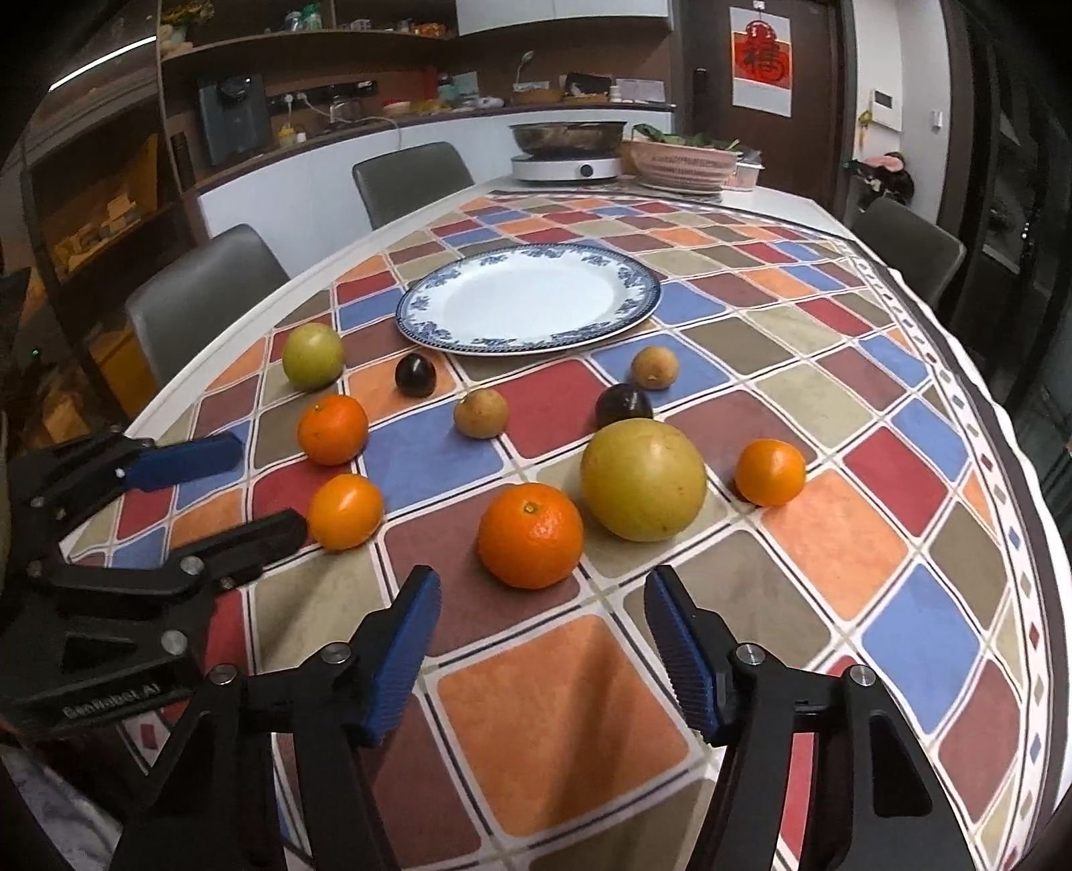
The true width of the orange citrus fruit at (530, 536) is 4 cm.
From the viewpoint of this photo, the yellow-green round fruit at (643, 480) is 14 cm away.
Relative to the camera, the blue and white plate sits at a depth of 32 cm.
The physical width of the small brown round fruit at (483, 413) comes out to 3 cm.
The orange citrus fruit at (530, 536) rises 3 cm from the tabletop.
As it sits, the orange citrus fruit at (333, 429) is 3 cm tall.
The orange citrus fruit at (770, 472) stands 3 cm high.
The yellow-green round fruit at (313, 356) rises 4 cm from the tabletop.
